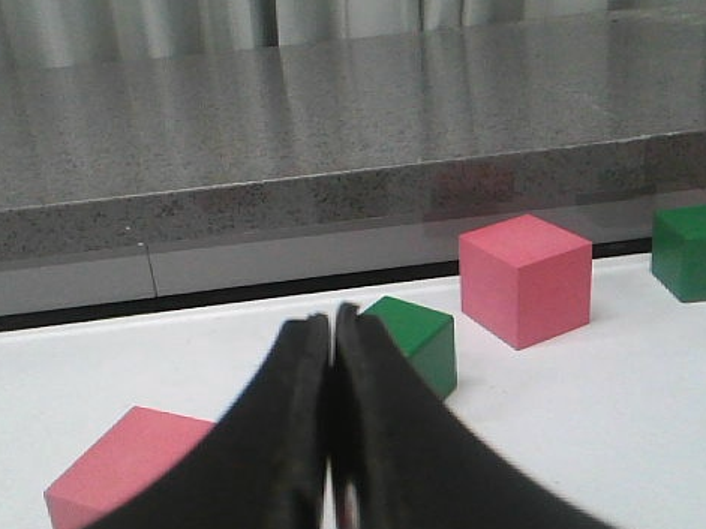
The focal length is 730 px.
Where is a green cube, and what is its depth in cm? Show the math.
Position in the image: (703, 243)
Edges: (705, 206), (705, 300)
Apparent span = 300 - 206 = 94 px
Physical span ≈ 6.6 cm
Depth = focal length · physical span / apparent span = 730 · 6.6 / 94 = 51.3 cm
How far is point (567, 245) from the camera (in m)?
0.47
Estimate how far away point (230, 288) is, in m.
0.57
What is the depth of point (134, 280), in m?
0.56
